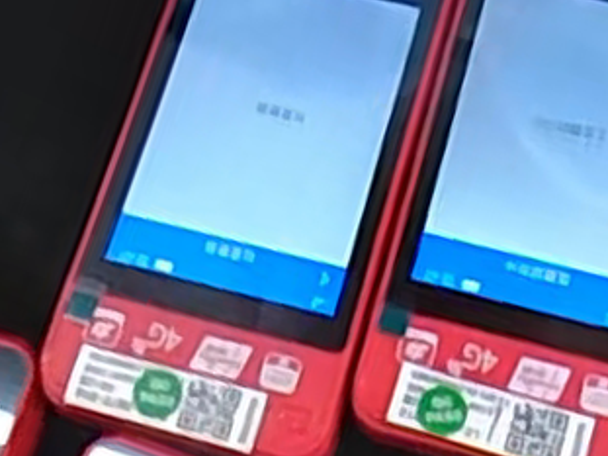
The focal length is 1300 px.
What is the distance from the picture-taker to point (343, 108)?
0.281m

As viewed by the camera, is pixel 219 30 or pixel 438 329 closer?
pixel 438 329

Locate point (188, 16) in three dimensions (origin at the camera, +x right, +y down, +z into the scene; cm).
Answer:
(-2.6, -4.7, 29.2)

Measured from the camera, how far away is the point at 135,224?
0.900ft

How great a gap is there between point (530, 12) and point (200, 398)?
111 mm

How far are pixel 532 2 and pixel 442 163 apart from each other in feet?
0.143

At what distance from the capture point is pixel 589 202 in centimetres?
27.1

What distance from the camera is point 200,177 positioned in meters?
0.277

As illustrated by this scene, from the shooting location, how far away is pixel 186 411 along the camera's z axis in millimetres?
258

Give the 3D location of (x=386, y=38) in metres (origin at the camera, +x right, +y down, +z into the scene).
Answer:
(0.018, -0.042, 0.287)

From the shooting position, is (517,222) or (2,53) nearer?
(517,222)

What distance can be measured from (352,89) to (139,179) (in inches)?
1.96

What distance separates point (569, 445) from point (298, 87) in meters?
0.096

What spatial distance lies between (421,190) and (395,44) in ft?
0.117

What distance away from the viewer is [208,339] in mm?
262

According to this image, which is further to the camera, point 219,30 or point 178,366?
point 219,30

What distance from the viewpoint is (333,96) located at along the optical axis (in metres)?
0.282

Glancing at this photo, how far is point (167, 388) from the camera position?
0.852 feet

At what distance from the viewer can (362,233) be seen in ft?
0.885

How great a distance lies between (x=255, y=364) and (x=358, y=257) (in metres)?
0.031

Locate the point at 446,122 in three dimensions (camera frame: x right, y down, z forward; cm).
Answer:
(3.1, -2.3, 27.7)
